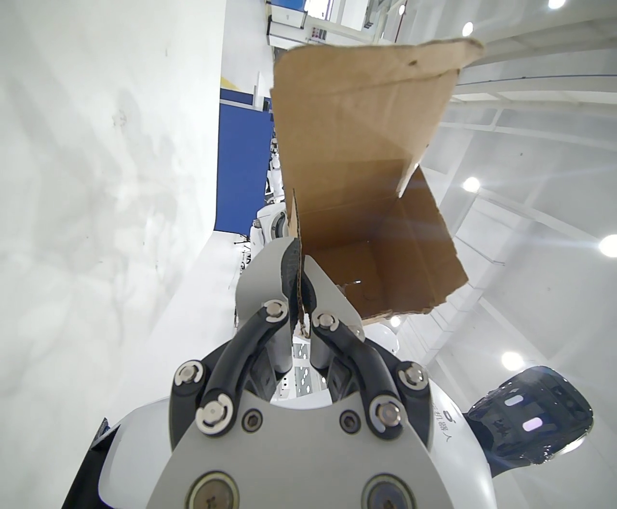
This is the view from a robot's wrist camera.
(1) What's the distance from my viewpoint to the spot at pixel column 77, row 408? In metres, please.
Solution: 0.189 m
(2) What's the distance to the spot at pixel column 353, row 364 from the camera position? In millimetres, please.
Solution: 73 mm
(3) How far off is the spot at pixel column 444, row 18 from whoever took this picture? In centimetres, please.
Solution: 490.2 cm
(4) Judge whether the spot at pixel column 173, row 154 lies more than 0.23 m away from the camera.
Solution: yes
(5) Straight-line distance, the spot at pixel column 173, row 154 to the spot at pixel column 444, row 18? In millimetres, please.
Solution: 8084 mm
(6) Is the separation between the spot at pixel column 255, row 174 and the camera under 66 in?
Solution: yes
